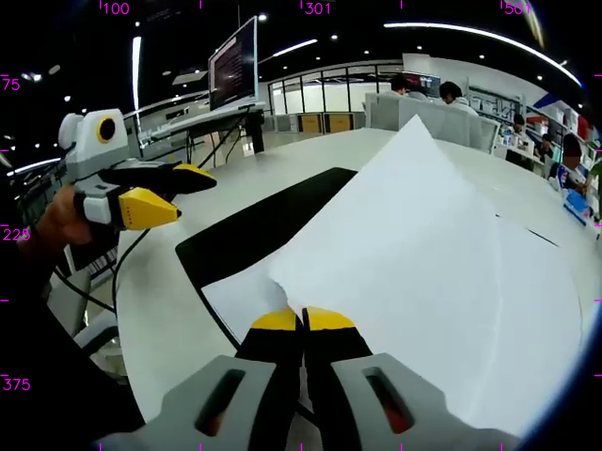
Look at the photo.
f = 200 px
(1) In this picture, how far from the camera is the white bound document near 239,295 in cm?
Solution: 14.1
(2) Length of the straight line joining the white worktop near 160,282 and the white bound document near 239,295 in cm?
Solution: 9.3
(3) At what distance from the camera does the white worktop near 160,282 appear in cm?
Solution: 15.4
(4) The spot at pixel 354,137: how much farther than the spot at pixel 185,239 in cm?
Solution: 48.8
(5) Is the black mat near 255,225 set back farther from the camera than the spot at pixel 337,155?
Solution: no
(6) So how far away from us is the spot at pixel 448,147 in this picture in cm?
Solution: 59.7
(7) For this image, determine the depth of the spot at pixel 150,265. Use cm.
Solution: 17.6
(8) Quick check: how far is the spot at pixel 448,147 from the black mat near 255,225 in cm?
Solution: 81.1
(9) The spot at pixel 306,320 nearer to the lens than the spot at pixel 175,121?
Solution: yes
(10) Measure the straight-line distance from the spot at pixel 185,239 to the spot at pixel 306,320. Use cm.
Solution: 19.3
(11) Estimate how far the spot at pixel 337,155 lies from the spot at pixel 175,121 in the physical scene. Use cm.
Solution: 585.3
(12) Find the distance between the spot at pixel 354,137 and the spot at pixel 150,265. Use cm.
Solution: 75.2
